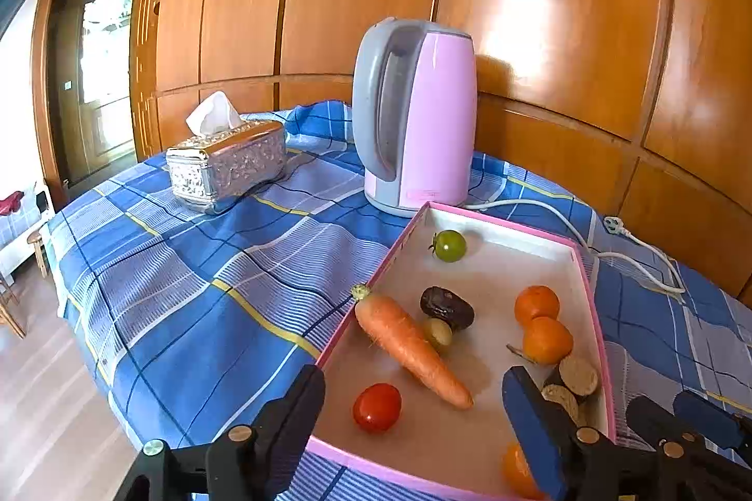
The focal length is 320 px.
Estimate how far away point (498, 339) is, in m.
0.242
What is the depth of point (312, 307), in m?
0.236
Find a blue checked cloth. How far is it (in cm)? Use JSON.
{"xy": [197, 317], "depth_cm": 21.9}
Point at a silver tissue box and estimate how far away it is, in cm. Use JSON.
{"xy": [212, 170], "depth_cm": 32.6}
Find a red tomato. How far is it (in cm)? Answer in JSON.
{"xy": [376, 408], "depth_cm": 16.2}
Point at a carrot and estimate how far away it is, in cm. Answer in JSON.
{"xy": [382, 317], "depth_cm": 19.8}
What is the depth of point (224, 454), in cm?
6.2
